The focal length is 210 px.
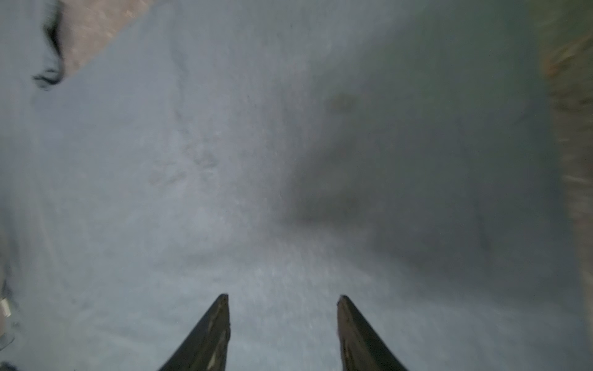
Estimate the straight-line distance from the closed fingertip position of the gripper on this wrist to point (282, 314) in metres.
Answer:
0.057

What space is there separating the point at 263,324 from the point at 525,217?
15.5 cm

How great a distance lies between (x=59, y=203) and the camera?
246 millimetres

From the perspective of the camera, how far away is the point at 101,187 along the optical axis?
211mm

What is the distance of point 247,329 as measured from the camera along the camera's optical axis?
153mm

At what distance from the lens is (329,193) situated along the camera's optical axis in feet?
0.409

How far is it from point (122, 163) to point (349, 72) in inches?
8.25

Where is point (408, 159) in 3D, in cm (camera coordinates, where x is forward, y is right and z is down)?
(10.8, 6.5, -1.2)

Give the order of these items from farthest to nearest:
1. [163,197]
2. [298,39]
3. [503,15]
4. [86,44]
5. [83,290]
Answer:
[83,290]
[86,44]
[163,197]
[298,39]
[503,15]

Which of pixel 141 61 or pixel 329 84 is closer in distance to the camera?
pixel 329 84

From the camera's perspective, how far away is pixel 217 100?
0.496ft

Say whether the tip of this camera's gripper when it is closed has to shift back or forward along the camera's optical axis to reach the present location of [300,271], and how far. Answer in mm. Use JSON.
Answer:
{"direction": "forward", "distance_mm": 40}

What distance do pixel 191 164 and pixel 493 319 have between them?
199 millimetres

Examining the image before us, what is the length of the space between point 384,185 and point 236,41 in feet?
0.428

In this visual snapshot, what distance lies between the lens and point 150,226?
186 mm

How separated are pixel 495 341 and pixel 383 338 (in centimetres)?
5.0

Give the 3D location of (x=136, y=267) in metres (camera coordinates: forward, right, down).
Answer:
(0.197, -0.141, 0.073)

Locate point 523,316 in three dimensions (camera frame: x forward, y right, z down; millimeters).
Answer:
(95, 108, 55)

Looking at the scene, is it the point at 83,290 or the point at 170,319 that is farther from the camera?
the point at 83,290

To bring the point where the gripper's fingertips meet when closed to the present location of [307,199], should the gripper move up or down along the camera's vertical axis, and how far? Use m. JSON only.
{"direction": "up", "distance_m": 0.042}

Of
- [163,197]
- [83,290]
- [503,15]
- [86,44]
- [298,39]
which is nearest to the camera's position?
[503,15]

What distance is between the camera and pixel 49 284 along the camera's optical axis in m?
0.267

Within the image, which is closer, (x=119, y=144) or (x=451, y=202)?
(x=451, y=202)

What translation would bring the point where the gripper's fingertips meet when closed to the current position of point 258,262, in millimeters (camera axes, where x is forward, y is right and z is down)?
(52, -17, 0)

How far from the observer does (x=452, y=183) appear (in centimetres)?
10.2

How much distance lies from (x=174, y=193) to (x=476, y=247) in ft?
0.652

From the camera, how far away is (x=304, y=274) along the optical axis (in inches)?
5.26
